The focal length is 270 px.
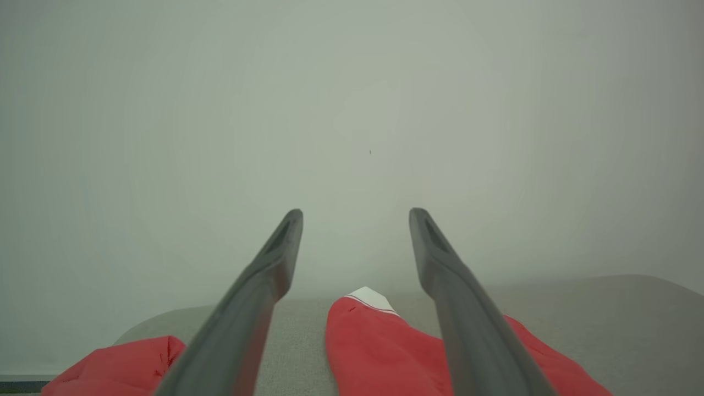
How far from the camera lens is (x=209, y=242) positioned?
0.560 metres

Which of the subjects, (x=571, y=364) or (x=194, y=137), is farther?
(x=194, y=137)

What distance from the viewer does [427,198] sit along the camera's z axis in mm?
594

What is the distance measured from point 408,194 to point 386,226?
0.085m

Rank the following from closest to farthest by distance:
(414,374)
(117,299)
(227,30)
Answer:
(414,374)
(227,30)
(117,299)

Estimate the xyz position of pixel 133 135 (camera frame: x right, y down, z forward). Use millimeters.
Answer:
(-415, -140, 492)

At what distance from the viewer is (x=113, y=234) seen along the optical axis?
0.533 metres

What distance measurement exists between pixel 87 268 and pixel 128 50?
453 millimetres

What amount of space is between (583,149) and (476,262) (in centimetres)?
36.5

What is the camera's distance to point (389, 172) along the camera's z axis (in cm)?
57.0

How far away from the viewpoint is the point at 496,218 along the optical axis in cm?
62.5

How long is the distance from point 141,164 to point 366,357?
21.22 inches

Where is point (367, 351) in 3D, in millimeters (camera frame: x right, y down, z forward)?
(18, 163, 303)

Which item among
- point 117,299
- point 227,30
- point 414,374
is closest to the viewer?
point 414,374

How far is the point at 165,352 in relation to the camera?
0.249 metres

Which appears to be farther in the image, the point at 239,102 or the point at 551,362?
the point at 239,102

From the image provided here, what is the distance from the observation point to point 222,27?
0.467 meters

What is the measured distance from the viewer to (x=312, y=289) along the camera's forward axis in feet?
2.016

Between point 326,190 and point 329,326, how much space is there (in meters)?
0.287

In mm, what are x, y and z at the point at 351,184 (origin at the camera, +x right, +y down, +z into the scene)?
(-1, -52, 566)

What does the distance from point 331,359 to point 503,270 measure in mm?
536

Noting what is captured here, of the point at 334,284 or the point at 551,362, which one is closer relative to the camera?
the point at 551,362

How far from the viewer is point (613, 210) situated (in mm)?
656
